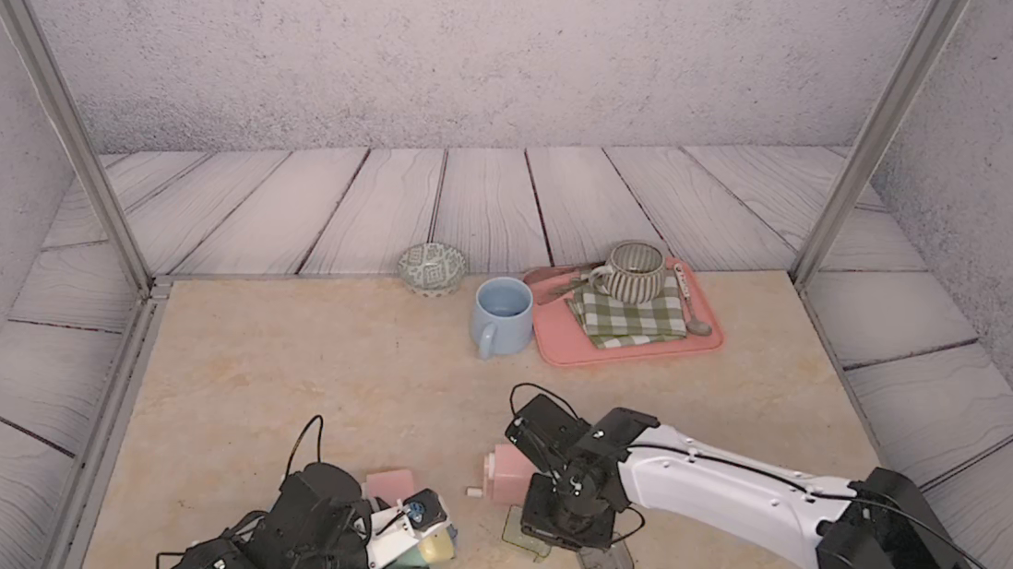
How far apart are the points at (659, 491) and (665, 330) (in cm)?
59.2
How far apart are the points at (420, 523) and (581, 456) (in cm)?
16.2
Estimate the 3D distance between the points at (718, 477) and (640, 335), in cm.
60.4
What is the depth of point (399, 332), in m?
1.161
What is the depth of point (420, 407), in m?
1.077
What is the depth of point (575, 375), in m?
1.107
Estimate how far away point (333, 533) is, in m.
0.608
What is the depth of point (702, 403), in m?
1.059
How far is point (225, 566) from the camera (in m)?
0.559
